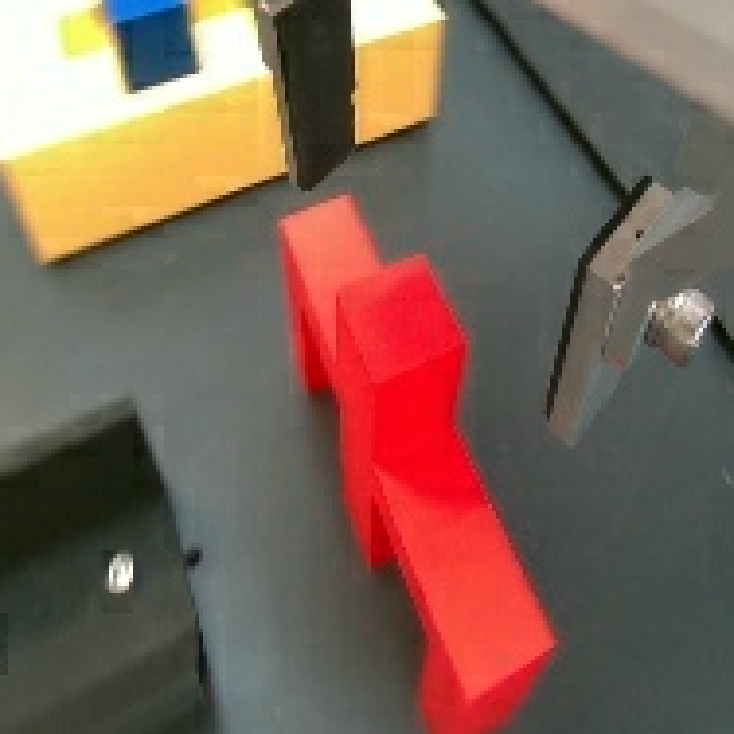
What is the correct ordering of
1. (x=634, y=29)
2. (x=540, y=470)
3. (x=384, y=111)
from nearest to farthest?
1. (x=634, y=29)
2. (x=540, y=470)
3. (x=384, y=111)

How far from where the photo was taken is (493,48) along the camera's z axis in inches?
16.66

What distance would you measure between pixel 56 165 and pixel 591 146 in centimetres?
29.4

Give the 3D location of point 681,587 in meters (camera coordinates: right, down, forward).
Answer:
(0.134, 0.071, 0.249)

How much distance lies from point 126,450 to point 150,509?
1.10 inches

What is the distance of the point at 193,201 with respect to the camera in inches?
13.43

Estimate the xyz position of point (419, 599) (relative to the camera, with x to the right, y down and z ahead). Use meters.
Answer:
(0.016, 0.054, 0.185)

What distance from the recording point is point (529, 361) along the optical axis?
302 mm

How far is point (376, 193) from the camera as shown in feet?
1.169

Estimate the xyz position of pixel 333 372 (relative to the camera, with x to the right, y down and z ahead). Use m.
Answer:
(-0.012, 0.002, 0.222)

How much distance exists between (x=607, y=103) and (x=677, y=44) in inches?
12.97

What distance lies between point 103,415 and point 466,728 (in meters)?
0.153

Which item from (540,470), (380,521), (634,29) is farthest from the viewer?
(540,470)

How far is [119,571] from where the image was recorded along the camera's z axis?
0.786 feet

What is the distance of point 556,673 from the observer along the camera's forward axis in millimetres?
233

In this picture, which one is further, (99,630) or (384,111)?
(384,111)

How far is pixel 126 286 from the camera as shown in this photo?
12.65 inches

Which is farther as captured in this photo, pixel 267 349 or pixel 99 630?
pixel 267 349

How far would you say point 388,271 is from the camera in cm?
19.2

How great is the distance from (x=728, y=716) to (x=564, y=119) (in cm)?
27.7

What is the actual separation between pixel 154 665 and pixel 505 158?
0.283 m

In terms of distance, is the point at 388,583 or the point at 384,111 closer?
the point at 388,583

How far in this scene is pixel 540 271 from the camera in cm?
33.0
